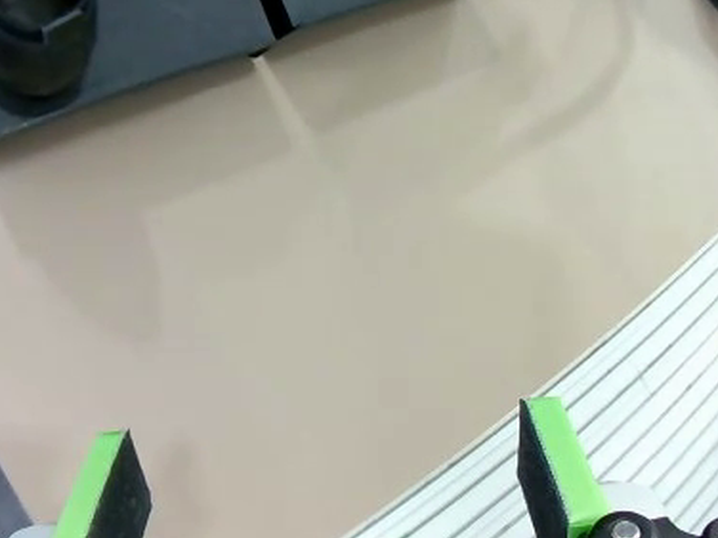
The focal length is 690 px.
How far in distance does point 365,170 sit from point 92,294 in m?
0.230

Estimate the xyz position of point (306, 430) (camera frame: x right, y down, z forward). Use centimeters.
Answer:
(-3.6, 11.4, 48.0)

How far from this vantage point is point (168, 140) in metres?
0.489

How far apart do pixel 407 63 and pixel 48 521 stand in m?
0.458

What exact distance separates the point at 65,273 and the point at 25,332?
49 millimetres

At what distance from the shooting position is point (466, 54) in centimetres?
60.7

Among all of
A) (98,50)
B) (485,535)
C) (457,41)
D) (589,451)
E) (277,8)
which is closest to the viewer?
(98,50)

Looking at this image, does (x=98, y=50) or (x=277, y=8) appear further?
(x=277, y=8)

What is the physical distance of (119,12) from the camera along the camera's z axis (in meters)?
0.415

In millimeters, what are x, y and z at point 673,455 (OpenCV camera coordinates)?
(382, 228, 764)

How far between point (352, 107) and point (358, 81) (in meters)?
0.026

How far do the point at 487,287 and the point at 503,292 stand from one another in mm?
15

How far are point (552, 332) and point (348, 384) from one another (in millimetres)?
190

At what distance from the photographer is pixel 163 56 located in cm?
42.8

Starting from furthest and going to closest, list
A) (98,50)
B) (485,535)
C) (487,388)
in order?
(485,535)
(487,388)
(98,50)

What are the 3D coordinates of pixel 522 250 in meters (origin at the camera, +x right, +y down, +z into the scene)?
(0.139, -0.015, 0.580)

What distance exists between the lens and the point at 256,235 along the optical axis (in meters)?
0.499

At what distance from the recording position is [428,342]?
1.736ft

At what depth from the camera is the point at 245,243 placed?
49.4cm

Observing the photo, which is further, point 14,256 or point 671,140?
point 671,140

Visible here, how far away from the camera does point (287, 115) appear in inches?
20.79

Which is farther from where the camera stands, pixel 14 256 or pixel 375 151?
pixel 375 151

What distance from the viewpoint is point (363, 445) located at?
0.493 meters
